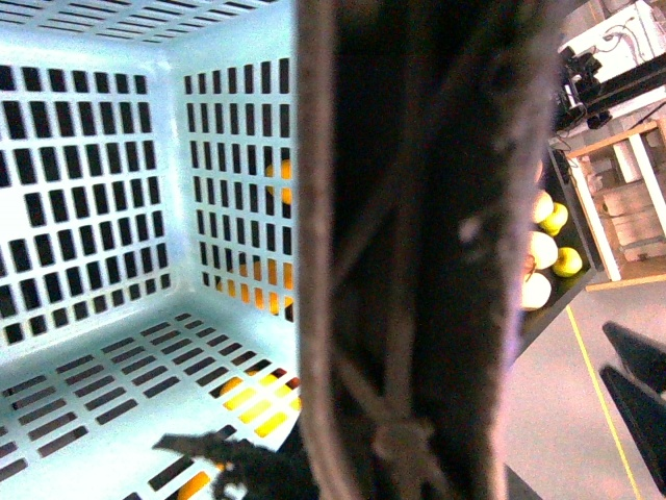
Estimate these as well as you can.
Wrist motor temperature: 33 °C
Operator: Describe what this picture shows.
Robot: A large, dark, blurry object blocks the middle of the view, with a pale slatted plastic basket on the left and round orange, yellow and pale items visible around and behind it.
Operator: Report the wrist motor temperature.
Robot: The wrist motor temperature is 33 °C.
Operator: Between the spot at (145, 267) and the basket wall seen at (93, 207), which is nearer the lens?
Robot: basket wall seen at (93, 207)
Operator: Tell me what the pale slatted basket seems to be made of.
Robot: It seems to be made of plastic.
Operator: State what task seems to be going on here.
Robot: Possibly moving or sorting round, fruit-like items
